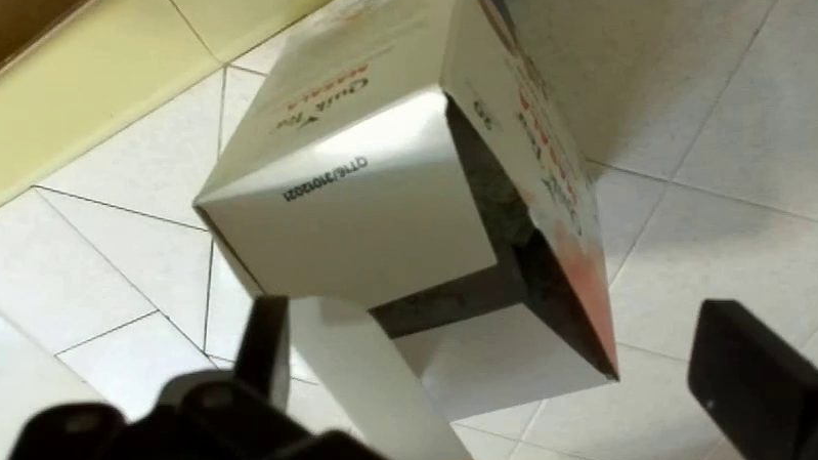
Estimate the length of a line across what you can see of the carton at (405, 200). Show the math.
Physical size ~ 17.8 cm
Edges: (308, 30), (521, 402)
Size in the image = sqrt((521 - 308)**2 + (402 - 30)**2) = 429 px
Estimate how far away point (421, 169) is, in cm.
21.9
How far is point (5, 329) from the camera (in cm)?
52.2
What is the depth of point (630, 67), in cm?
32.2
